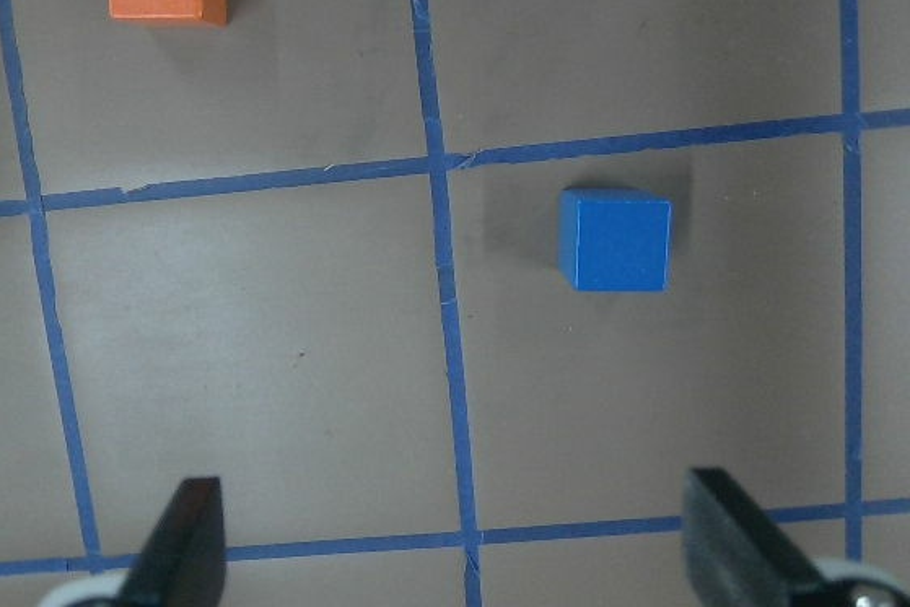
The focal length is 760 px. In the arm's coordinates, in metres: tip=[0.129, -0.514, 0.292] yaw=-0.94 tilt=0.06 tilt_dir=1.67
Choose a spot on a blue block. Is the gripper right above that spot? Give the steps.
Blue block: at (614, 231)
Where the gripper would land: (438, 271)
Error right in the picture ≈ 0.092 m
Error up in the picture ≈ 0.027 m
Picture right, in the arm's axes = (cos(yaw), sin(yaw)) = (cos(-0.94), sin(-0.94)) = (0.590, -0.808)
Picture up, in the arm's axes = (-sin(yaw), cos(yaw)) = (0.808, 0.590)
Move = error right * picture right + error up * picture up = 0.092 * (0.590, -0.808) + 0.027 * (0.808, 0.590) = (0.076, -0.058) m
Target = tip + move = (0.129, -0.514) + (0.076, -0.058) = (0.205, -0.572) m
Distance to move = sqrt(0.076^2 + (-0.058)^2) = 0.096 m
Lined up (within 0.02 m)? 0.096 >= 0.02, so no
